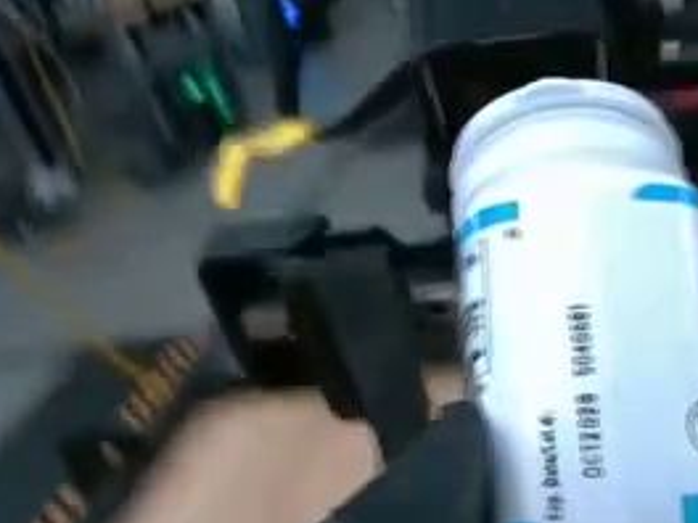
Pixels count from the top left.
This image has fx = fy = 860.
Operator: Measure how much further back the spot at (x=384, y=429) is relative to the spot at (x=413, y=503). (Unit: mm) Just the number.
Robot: 116
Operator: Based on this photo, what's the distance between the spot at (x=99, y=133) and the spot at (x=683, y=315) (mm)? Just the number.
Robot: 5363
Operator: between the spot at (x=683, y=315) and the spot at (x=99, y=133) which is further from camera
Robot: spot at (x=99, y=133)
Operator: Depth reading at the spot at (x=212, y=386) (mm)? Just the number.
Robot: 763
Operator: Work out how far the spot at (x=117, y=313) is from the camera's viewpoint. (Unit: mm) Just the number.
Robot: 3425
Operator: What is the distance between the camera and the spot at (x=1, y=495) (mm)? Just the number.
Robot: 2474
